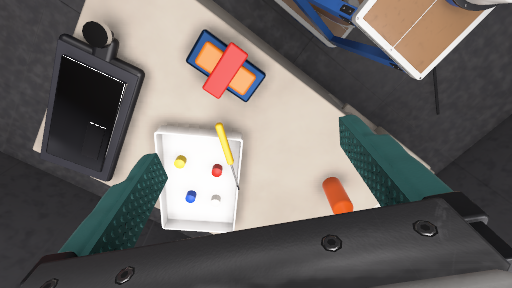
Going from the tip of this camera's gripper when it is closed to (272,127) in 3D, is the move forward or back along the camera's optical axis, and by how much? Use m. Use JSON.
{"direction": "forward", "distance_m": 0.561}

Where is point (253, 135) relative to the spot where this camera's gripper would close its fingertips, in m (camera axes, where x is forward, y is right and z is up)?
(0.572, -0.003, 0.028)

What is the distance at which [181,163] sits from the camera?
2.374 ft

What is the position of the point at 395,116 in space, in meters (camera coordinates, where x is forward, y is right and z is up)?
(1.573, 0.890, 0.175)

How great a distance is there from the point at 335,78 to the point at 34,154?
1999mm

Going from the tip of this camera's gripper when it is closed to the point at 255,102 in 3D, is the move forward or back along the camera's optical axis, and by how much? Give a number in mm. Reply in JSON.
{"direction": "forward", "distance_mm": 525}

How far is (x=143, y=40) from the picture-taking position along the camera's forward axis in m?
0.598

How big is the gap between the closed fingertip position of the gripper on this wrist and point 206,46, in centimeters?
46.8

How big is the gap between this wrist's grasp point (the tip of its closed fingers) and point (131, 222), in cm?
7.3

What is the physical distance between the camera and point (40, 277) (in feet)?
0.214

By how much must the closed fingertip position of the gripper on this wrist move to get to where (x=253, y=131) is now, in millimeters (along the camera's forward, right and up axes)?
(566, -3, 39)

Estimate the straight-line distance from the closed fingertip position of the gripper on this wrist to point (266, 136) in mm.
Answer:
576

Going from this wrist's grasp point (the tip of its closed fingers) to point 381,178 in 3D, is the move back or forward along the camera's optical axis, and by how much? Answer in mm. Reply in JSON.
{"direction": "back", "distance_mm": 56}

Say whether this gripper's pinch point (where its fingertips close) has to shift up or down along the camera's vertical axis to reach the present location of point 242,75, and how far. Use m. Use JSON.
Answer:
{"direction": "up", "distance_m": 0.165}

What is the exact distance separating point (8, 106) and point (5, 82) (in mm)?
152

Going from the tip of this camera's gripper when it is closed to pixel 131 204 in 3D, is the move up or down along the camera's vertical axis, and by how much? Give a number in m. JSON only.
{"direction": "down", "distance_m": 0.025}

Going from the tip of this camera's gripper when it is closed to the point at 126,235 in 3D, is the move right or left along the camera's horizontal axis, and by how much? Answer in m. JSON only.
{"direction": "left", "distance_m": 0.052}

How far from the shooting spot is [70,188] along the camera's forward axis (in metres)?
1.719

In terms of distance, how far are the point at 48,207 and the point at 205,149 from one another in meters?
1.449

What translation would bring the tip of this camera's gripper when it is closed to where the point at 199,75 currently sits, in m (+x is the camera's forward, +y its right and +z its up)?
(0.488, -0.142, 0.181)
